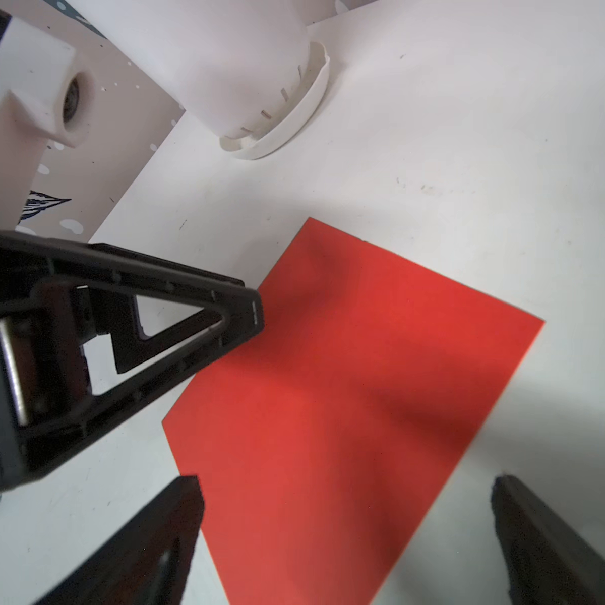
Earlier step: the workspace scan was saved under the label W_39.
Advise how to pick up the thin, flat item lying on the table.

Slide it to the table's edge or lift a corner first, then pinch it gently so it doesn't crease.

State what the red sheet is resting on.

a white tabletop

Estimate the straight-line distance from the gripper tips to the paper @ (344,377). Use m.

roughly 0.056 metres

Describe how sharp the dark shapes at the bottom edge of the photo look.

They look blurry and out of focus.

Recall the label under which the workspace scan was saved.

The workspace scan was saved under the label W_39.

